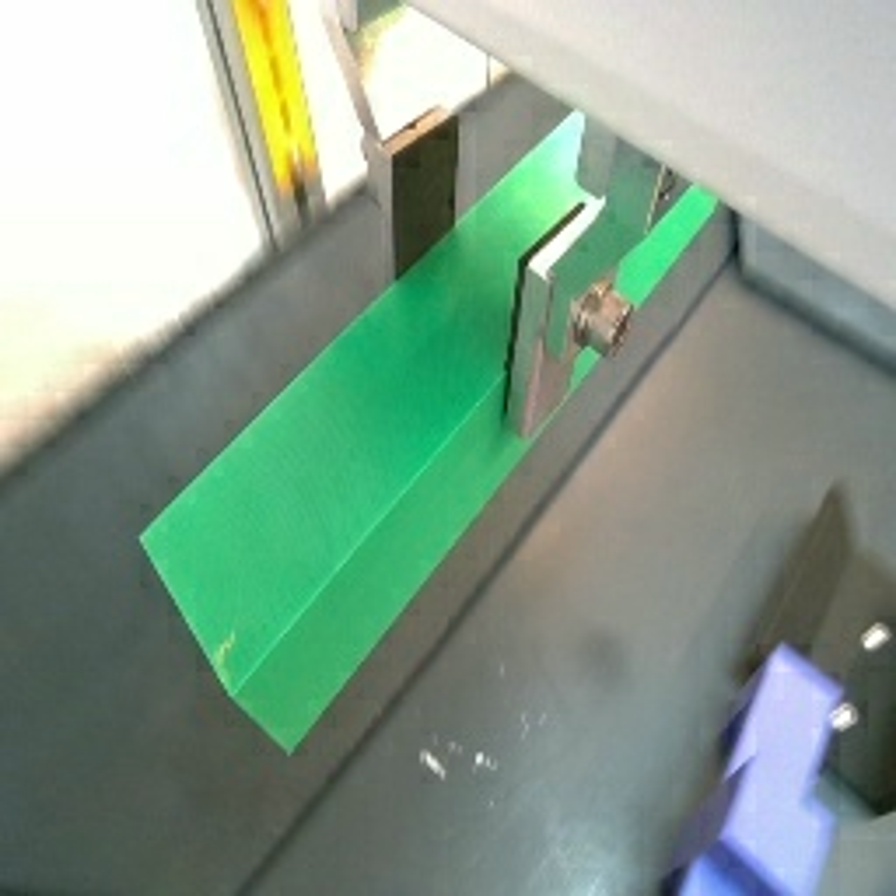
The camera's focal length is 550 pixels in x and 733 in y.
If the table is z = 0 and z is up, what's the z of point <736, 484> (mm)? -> 0 millimetres.
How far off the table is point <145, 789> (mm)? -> 57 millimetres.
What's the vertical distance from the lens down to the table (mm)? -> 344 millimetres.
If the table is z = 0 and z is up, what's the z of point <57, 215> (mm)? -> 183 millimetres.
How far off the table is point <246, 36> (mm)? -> 216 millimetres.
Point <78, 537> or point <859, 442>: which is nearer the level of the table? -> Point <859, 442>.
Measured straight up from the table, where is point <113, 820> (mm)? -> 57 millimetres.
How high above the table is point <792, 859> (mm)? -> 100 millimetres.
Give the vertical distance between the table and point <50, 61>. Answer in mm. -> 232 millimetres.
